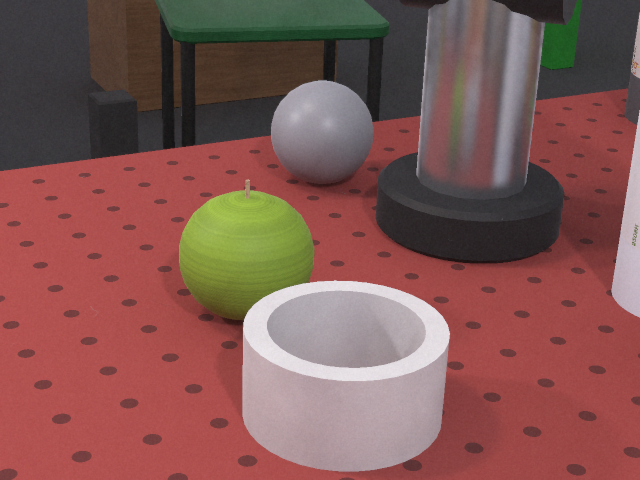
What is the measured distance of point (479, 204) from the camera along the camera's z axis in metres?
0.73

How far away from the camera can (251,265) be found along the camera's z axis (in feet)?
2.01

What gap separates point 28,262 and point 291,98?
223 millimetres

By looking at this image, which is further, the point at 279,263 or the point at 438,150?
the point at 438,150

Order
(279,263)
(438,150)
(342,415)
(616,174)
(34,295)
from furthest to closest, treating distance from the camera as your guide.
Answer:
(616,174) > (438,150) > (34,295) > (279,263) > (342,415)

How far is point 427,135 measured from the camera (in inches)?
29.30

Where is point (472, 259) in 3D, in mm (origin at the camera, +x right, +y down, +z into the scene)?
(96, 12, 728)

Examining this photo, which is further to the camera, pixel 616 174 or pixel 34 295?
pixel 616 174

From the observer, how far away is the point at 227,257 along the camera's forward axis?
614 millimetres

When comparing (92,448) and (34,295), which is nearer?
(92,448)

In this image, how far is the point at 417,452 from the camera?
540 millimetres

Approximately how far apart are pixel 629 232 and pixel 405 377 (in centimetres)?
22.0

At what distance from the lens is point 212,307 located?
63.4 cm

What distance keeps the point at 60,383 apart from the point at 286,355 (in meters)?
0.13

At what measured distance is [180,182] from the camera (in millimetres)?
841

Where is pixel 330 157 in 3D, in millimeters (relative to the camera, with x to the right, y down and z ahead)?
(7, -58, 808)

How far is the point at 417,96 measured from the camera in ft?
11.19

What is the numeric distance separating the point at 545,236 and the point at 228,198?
0.22 m

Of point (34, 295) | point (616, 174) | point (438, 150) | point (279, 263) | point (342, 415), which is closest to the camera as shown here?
point (342, 415)

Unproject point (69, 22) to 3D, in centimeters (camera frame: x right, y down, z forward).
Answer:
(-87.7, -76.1, 405.1)

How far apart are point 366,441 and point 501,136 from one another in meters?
0.27

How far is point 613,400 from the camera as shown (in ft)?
1.94

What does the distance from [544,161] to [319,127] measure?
0.21 meters
